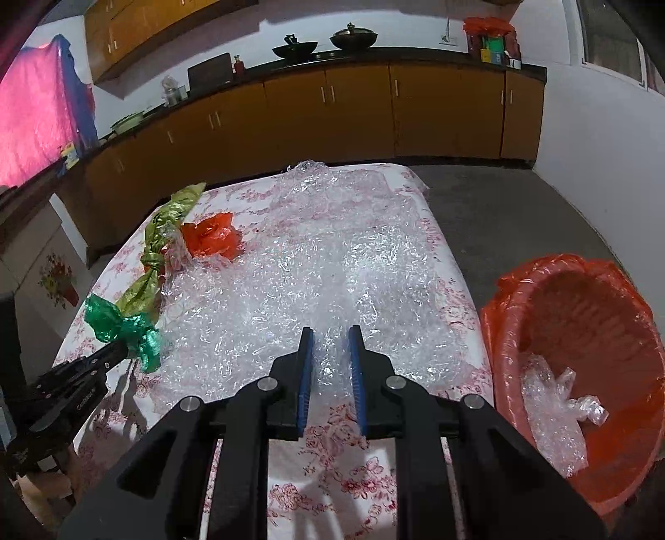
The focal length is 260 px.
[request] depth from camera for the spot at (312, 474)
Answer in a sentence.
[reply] The range from the camera to the spot at (312, 474) is 12.1 centimetres.
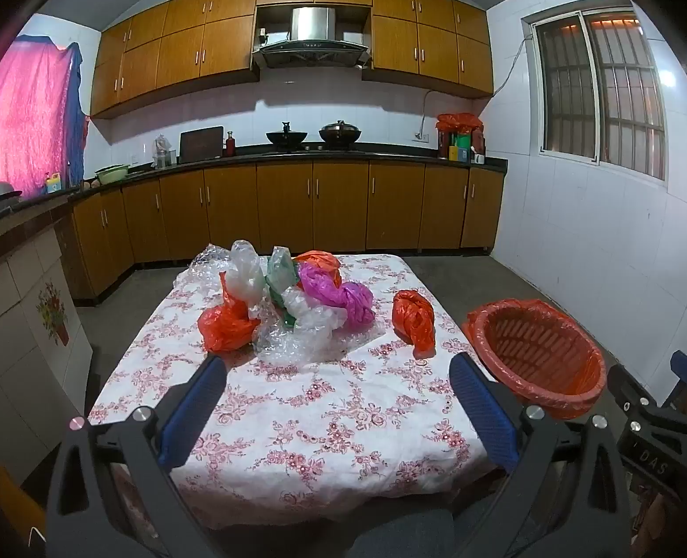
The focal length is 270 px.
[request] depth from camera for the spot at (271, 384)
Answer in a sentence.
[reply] The range from the camera to the spot at (271, 384) is 30.6 centimetres.
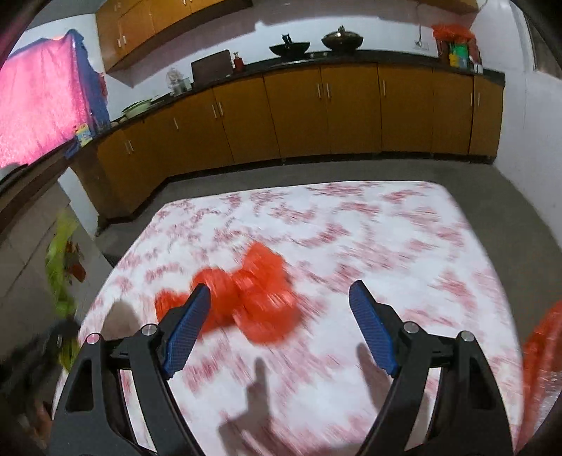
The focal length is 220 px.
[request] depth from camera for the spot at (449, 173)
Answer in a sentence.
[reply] The range from the camera to the spot at (449, 173) is 116.0 centimetres.
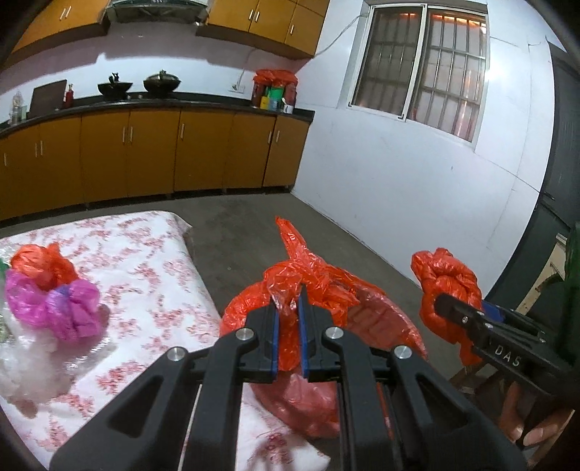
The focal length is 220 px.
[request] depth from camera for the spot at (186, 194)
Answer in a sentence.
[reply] The range from the camera to the spot at (186, 194) is 166.3 centimetres.
